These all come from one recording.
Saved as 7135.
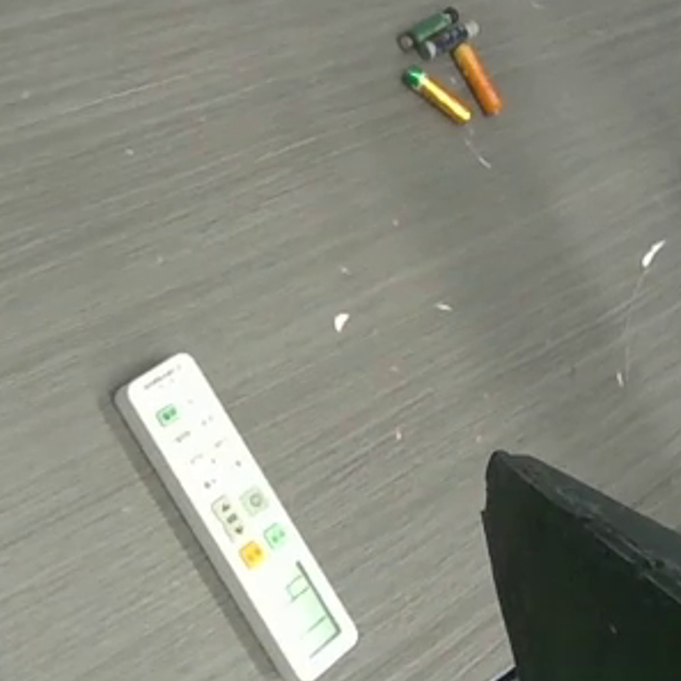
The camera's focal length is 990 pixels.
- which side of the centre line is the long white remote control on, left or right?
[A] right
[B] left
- [B]
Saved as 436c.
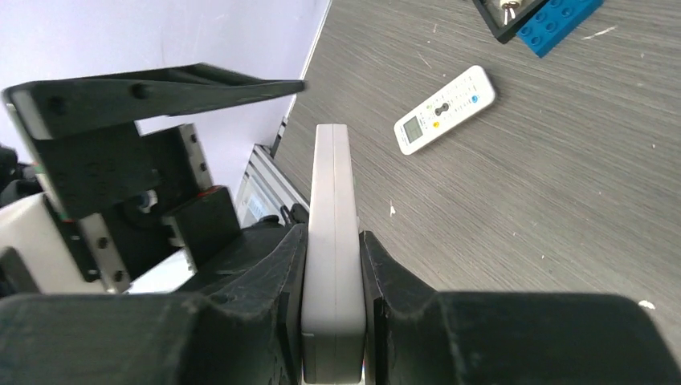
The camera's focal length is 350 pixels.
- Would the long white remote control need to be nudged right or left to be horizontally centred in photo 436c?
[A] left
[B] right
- [A]
